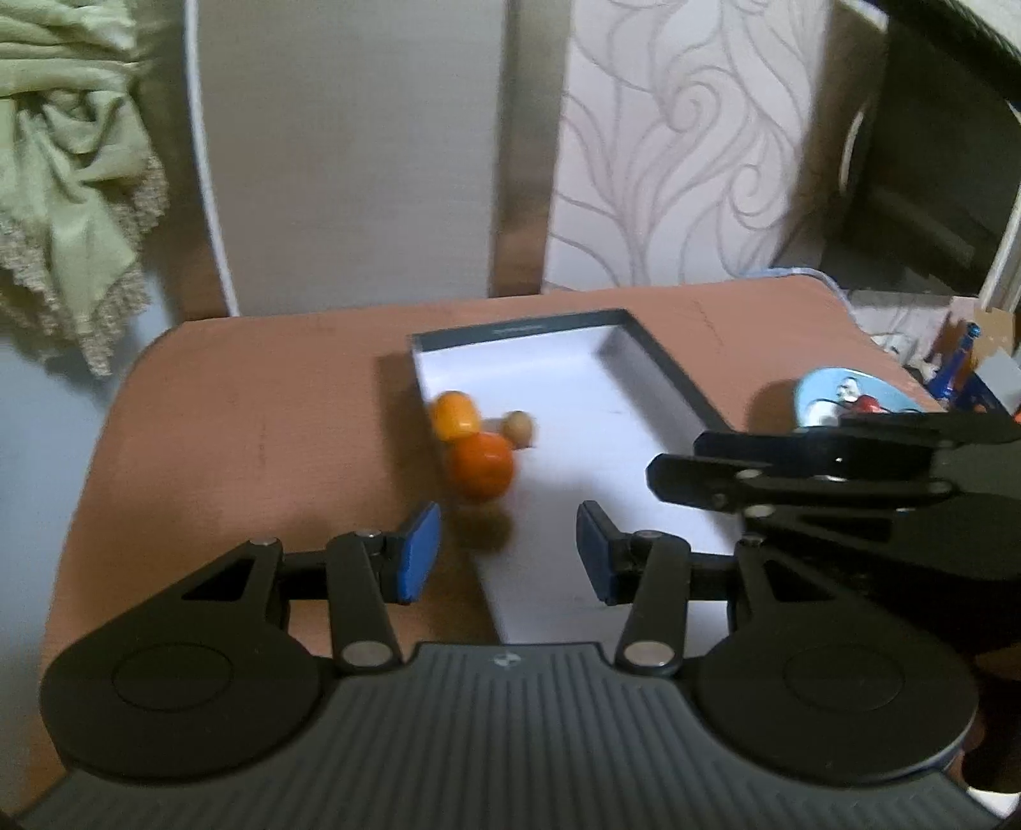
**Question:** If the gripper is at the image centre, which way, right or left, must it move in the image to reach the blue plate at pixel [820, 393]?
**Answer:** right

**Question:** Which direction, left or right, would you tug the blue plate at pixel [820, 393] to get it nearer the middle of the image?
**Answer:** left

